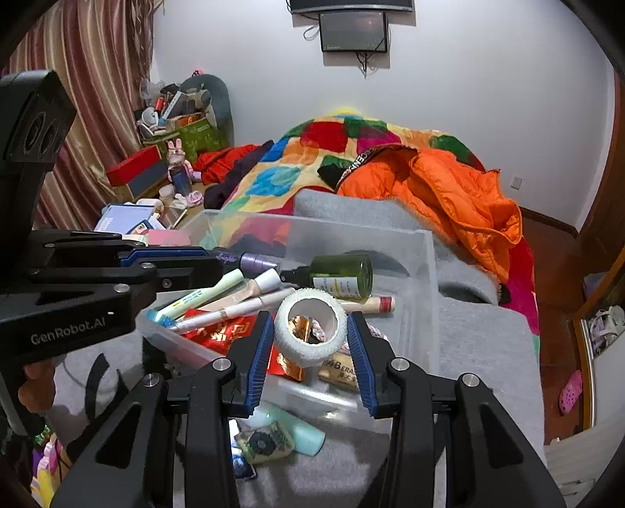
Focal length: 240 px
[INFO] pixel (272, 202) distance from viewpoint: 22.1 in.
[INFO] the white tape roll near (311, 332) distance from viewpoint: 7.6 in.
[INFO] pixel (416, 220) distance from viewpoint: 14.1 in.
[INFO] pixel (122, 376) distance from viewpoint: 6.8 in.
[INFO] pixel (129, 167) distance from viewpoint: 33.6 in.
